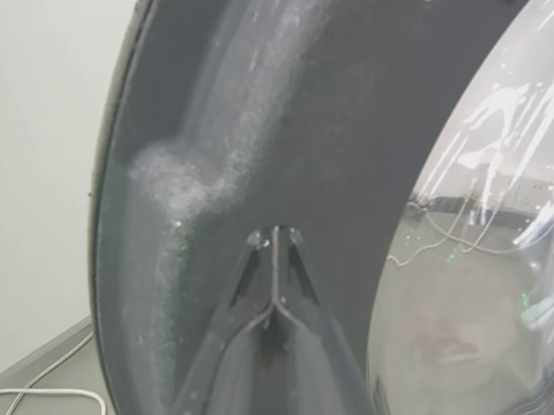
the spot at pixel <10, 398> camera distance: 0.82 m.
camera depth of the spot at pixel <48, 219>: 0.76 m.
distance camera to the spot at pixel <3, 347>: 0.77 m.
